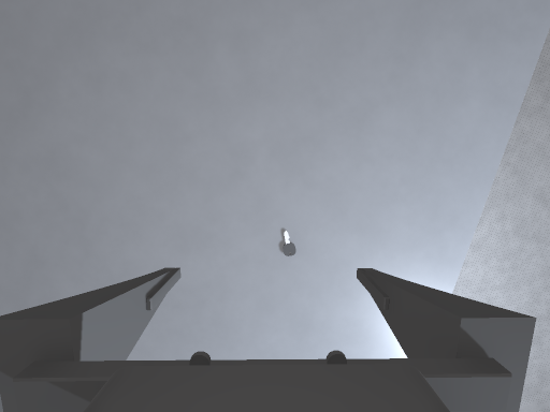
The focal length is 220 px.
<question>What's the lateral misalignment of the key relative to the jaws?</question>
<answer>right 28 mm</answer>
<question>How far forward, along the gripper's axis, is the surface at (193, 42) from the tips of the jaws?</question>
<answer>221 mm</answer>
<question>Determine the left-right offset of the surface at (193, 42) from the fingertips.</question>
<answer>left 105 mm</answer>
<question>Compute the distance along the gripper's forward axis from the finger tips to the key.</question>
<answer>205 mm</answer>
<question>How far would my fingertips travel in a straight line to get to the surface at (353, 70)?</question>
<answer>323 mm</answer>
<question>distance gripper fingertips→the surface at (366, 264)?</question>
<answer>269 mm</answer>
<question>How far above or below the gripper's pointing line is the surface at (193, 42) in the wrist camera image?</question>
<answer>up 239 mm</answer>
